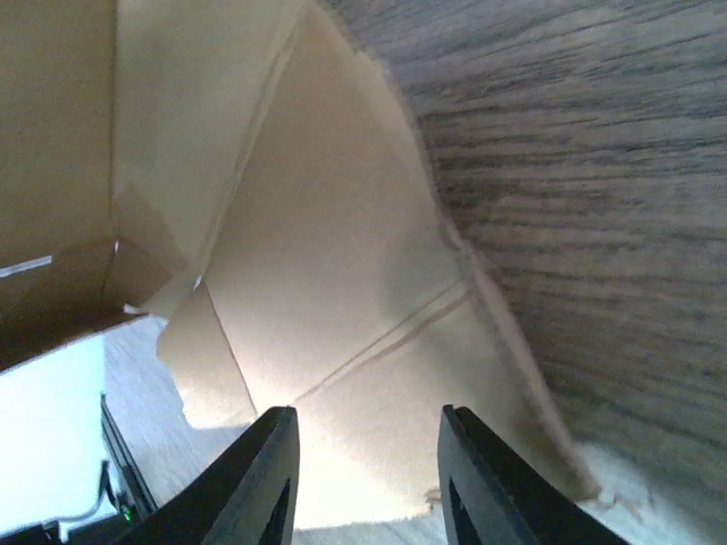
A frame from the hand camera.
Query: Compared with pixel (319, 352), is pixel (679, 323) farther from the camera?
Result: No
Query: How much distance separates the camera from pixel (418, 472)?
Result: 5.3 inches
Query: Is pixel (408, 35) nearer than 4 inches to the camera or not?
Result: No
Query: Is pixel (624, 81) more in the foreground than pixel (440, 367)?
Result: Yes
Query: What's the depth of pixel (454, 315) in this frame?
Result: 4.9 inches
